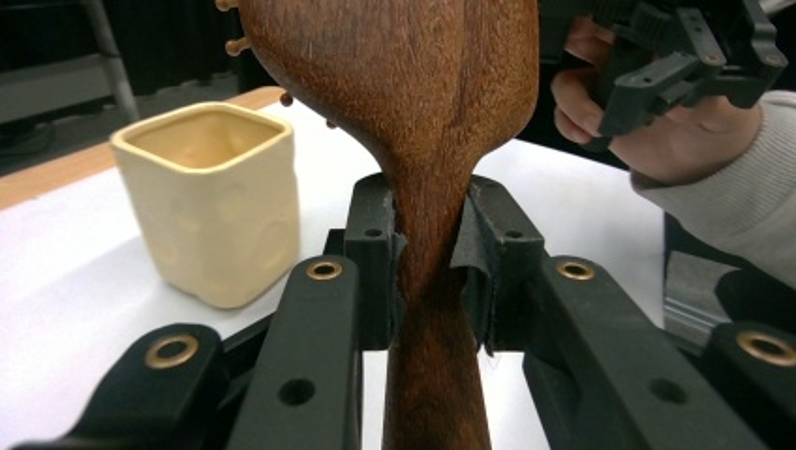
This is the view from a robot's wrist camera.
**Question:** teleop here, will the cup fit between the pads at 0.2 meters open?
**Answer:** yes

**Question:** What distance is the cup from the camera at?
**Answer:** The cup sits 0.285 meters from the camera.

